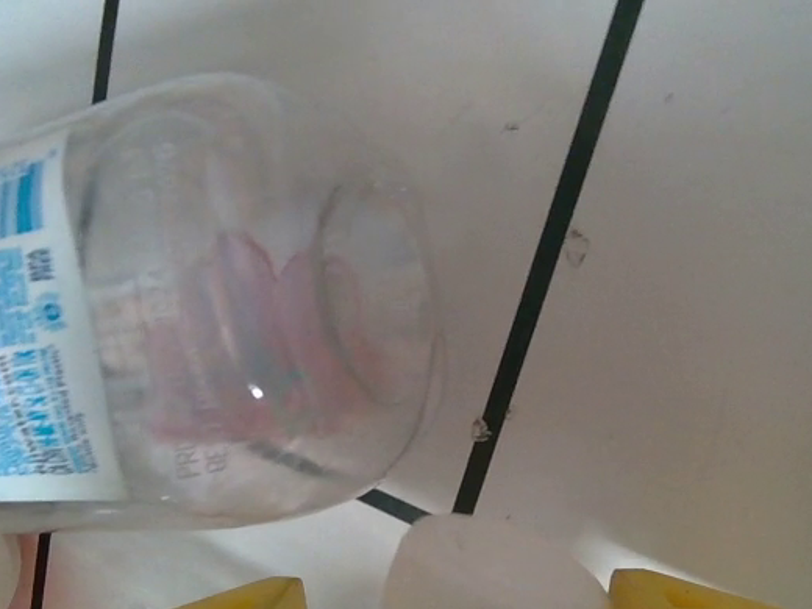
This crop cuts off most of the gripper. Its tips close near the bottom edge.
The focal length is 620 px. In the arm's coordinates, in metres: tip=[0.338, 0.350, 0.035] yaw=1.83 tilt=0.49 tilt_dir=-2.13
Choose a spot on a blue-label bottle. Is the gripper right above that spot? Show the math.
Blue-label bottle: at (178, 342)
Where the gripper would land: (495, 552)
Gap right in the image ≈ -0.017 m
Gap up in the image ≈ 0.042 m
Image right, in the arm's axes = (cos(yaw), sin(yaw)) = (cos(1.83), sin(1.83)) = (-0.256, 0.967)
Image up, in the arm's axes = (-sin(yaw), cos(yaw)) = (-0.967, -0.256)
Move = gap right * image right + gap up * image up = -0.017 * (-0.256, 0.967) + 0.042 * (-0.967, -0.256) = (-0.036, -0.027) m
Goal = tip + move = (0.338, 0.350) + (-0.036, -0.027) = (0.302, 0.323) m
Distance to move = sqrt((-0.036)^2 + (-0.027)^2) = 0.045 m
Lined up (within 0.02 m)? 0.045 >= 0.02, so no
